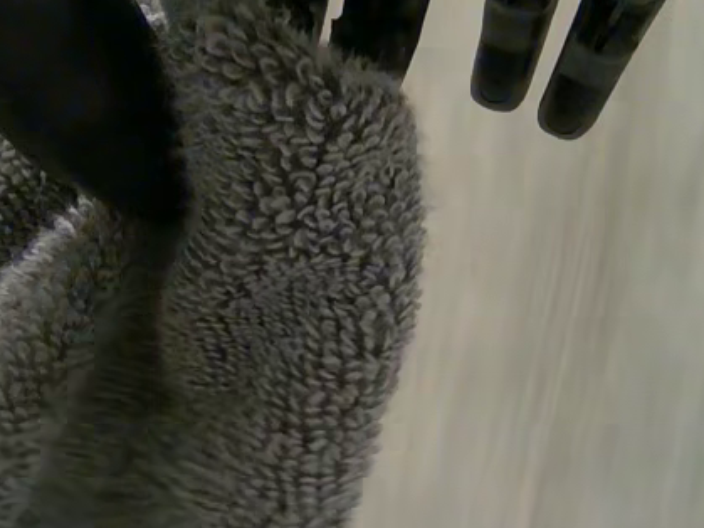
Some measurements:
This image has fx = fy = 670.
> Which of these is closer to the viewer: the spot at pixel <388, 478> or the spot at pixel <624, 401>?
spot at pixel <624, 401>
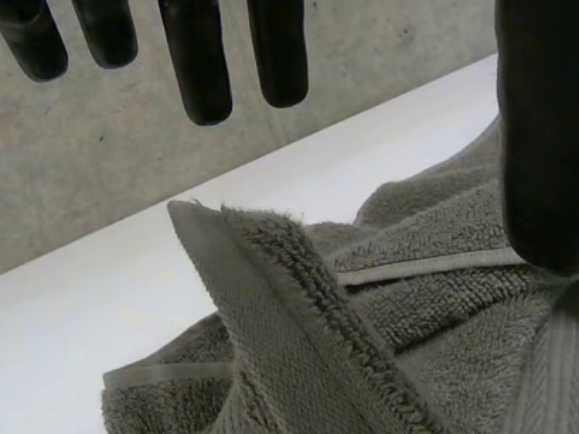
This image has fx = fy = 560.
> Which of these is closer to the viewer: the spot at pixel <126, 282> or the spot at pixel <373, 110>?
spot at pixel <126, 282>
